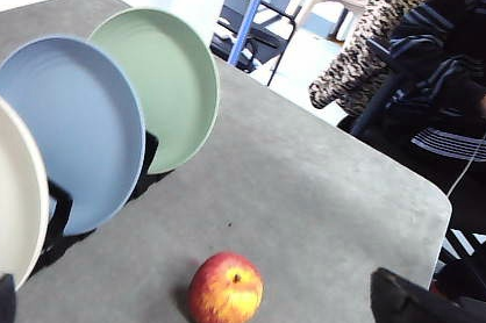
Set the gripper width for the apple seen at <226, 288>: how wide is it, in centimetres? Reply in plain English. The span of the apple seen at <226, 288> from edge to edge is 8.2 centimeters.
